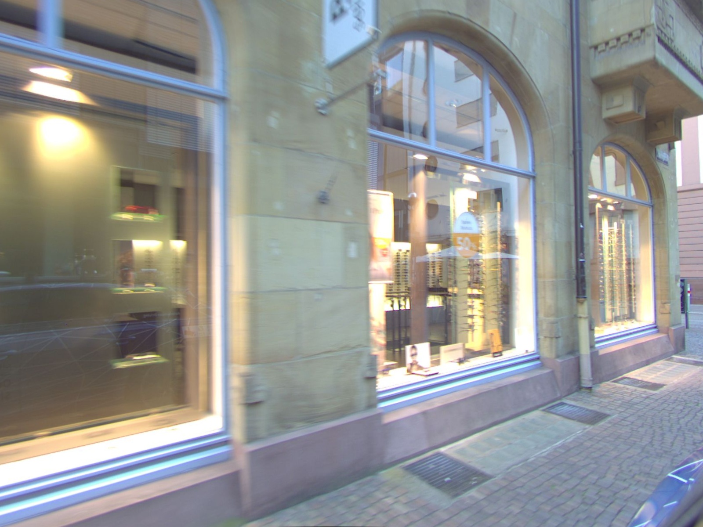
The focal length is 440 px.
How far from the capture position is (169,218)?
2.75m

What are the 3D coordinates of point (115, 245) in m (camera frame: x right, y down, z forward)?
(-1.45, -0.10, 2.61)

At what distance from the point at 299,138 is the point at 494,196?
3.39m

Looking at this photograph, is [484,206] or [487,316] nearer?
[484,206]

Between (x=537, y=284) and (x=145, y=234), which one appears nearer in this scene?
(x=145, y=234)

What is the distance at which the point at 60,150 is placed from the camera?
2423 mm

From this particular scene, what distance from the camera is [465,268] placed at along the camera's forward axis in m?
4.97

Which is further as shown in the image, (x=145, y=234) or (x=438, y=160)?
(x=438, y=160)

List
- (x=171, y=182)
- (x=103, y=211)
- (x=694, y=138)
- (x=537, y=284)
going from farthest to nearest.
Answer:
(x=694, y=138) > (x=537, y=284) > (x=171, y=182) > (x=103, y=211)

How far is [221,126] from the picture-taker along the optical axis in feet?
8.82

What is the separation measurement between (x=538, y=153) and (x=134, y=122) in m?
4.47

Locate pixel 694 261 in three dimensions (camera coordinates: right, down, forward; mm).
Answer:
(14278, -89, 18847)

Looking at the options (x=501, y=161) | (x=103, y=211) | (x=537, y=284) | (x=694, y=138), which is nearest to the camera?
(x=103, y=211)

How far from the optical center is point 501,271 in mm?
5463

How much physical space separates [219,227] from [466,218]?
262 cm

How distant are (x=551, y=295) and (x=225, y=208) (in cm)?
402

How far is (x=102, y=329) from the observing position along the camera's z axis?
281 inches

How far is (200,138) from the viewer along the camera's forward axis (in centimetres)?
289

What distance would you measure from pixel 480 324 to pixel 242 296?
425 cm

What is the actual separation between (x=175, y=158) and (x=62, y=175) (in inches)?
26.1

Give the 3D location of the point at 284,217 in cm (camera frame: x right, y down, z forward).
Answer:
(-43, -28, 279)

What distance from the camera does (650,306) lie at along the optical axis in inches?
320

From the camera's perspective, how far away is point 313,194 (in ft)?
9.64
